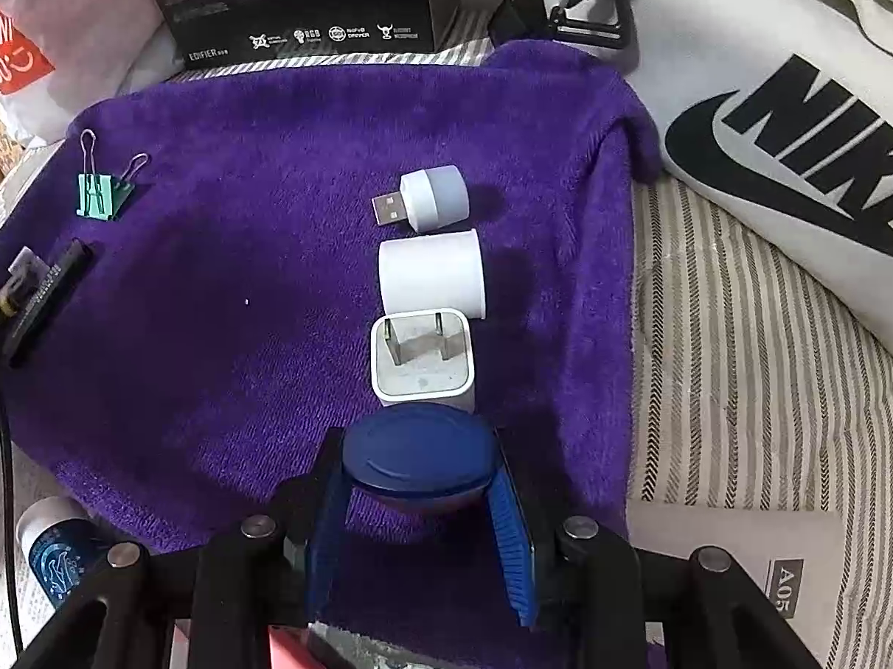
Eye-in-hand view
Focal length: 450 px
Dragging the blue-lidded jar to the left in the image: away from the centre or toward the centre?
Away from the centre.
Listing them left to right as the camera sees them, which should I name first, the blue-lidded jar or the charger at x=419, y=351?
The blue-lidded jar.
